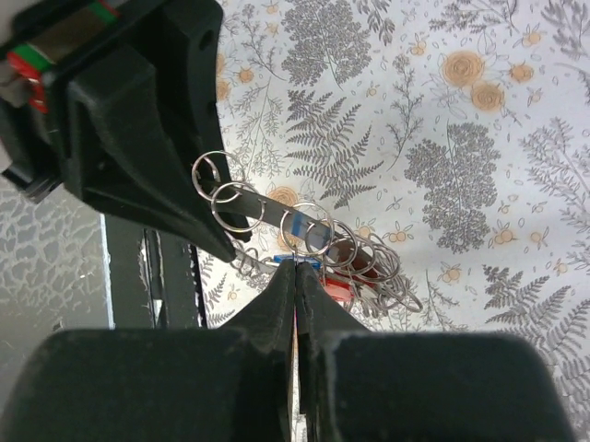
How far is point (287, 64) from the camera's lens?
1.428 feet

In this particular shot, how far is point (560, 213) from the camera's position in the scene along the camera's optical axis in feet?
1.070

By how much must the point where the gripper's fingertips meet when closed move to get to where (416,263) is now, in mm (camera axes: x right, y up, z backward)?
(117, -20, -206)

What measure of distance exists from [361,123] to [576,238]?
230 millimetres

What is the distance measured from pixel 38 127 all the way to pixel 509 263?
0.360 m

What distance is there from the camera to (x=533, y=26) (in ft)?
1.179

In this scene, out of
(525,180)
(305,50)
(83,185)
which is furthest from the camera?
(305,50)

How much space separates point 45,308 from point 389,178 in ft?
1.562

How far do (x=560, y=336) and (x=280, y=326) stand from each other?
33.6 cm

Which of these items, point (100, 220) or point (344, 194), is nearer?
point (344, 194)

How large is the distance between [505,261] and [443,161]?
113 millimetres

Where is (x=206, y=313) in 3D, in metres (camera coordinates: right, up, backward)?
(-0.106, -0.101, -0.413)

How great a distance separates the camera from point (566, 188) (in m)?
0.328

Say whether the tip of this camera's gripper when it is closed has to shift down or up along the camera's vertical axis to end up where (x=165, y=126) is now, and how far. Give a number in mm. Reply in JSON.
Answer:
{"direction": "up", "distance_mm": 57}

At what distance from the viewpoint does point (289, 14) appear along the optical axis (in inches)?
17.56

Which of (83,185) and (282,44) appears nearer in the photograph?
(83,185)

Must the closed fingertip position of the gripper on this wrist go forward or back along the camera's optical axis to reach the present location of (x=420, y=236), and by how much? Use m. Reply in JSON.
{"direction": "forward", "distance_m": 0.209}

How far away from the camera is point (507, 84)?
0.357 meters

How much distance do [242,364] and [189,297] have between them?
0.410m

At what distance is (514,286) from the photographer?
0.327 meters

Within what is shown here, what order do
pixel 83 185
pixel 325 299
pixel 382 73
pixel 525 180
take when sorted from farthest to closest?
pixel 382 73 → pixel 525 180 → pixel 83 185 → pixel 325 299

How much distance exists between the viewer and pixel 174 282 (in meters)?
0.431

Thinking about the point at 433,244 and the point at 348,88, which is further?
the point at 348,88

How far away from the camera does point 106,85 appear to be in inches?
3.70

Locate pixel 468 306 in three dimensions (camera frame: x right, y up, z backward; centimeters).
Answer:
(16.0, -7.6, -33.6)

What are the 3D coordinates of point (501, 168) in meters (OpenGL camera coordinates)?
(0.197, 0.055, -0.346)

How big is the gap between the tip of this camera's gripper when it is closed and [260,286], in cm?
25.8
